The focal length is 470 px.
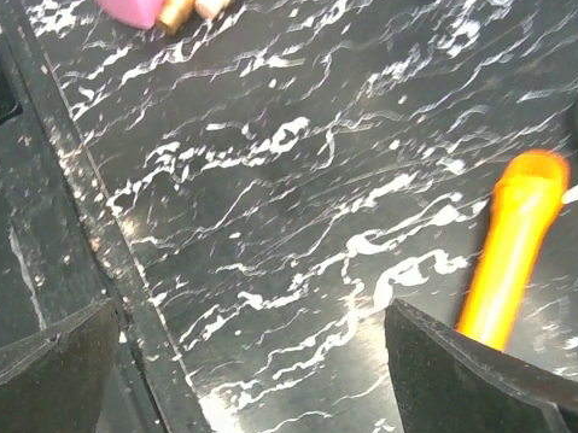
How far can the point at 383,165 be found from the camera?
435 mm

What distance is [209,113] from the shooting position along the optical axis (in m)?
0.475

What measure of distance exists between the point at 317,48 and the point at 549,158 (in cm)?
24.1

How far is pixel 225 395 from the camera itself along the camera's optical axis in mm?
368

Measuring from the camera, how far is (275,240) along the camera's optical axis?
41.6 cm

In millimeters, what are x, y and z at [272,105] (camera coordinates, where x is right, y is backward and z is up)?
(-17, -472, 108)

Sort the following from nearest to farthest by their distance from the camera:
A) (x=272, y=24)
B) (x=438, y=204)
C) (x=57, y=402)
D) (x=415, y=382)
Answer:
(x=57, y=402) < (x=415, y=382) < (x=438, y=204) < (x=272, y=24)

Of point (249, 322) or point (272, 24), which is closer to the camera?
point (249, 322)

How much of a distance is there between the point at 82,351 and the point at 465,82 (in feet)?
1.439

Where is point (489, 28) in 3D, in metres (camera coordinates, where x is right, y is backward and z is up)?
(0.193, -0.483, 0.181)

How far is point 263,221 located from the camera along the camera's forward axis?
42.5 centimetres

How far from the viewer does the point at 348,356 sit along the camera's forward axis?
373 millimetres

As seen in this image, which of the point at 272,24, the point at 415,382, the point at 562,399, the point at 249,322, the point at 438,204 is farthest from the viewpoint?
the point at 272,24

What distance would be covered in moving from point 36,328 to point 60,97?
0.834 ft

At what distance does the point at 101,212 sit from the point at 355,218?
24.0cm

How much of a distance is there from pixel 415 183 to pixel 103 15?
1.313 ft

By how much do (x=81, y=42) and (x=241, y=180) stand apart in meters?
0.266

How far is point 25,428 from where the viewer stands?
0.275 feet

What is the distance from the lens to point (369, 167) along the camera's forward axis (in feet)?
1.431

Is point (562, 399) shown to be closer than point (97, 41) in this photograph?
Yes

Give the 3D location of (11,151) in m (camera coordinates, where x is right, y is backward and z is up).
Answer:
(-0.294, -0.485, 0.070)

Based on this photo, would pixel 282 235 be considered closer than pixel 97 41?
Yes

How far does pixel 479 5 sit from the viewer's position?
0.495 meters
